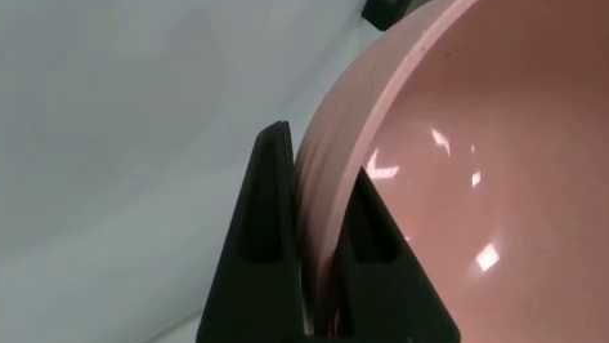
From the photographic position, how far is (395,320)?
0.220 ft

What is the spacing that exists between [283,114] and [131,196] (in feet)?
0.401

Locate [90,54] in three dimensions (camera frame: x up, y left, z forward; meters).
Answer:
(0.050, 0.091, 0.171)

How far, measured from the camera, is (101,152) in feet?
0.711

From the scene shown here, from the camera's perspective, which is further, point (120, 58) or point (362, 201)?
point (120, 58)

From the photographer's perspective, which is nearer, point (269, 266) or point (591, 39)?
point (269, 266)

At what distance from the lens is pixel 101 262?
298mm

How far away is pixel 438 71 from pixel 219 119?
6.25 inches

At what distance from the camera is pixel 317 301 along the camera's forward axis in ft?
0.260

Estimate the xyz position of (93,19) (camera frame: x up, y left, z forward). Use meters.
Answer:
(0.060, 0.084, 0.160)

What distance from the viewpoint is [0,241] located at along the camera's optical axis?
0.706 feet

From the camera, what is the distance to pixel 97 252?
0.284 m

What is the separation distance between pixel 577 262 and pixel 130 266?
29.8 centimetres

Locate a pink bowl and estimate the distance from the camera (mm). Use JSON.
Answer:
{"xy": [506, 172], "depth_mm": 165}

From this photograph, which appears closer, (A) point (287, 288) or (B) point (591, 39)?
(A) point (287, 288)

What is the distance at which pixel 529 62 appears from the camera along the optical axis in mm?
140

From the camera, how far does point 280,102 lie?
0.299m
